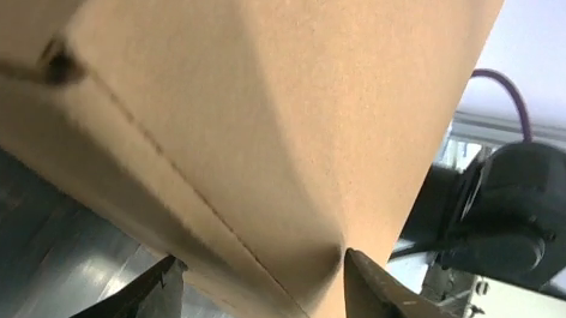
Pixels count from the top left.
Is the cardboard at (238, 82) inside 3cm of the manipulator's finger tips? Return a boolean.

false

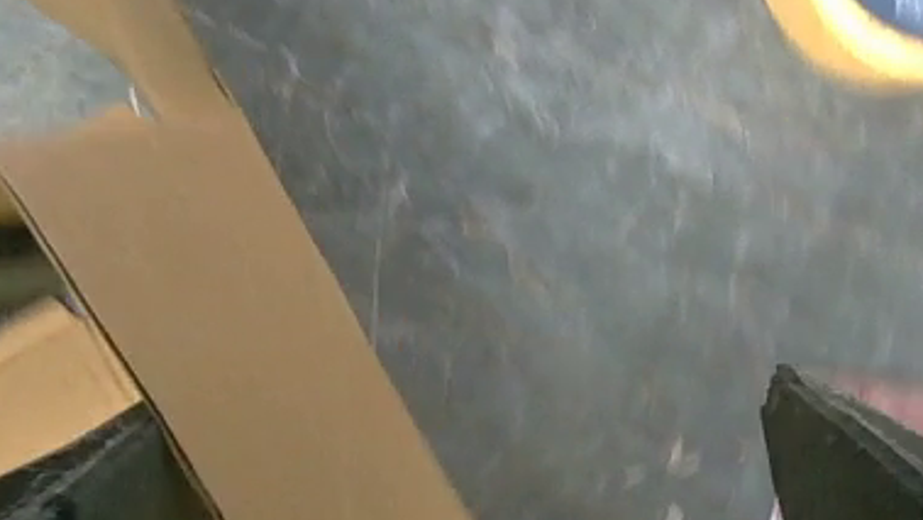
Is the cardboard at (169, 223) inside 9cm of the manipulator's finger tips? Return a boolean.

true

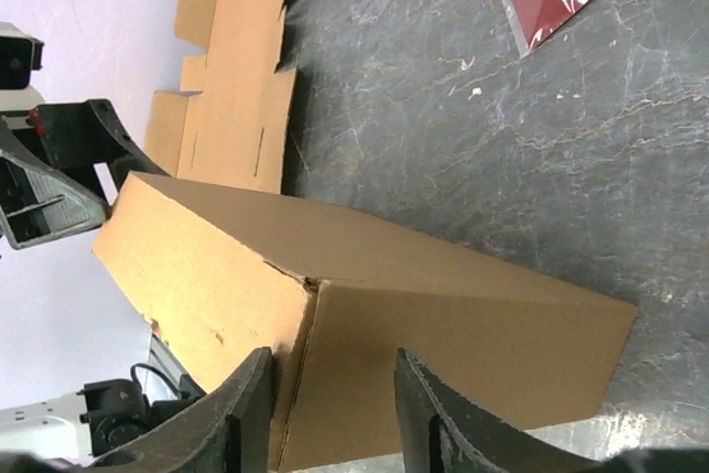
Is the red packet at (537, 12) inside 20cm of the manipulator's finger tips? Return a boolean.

false

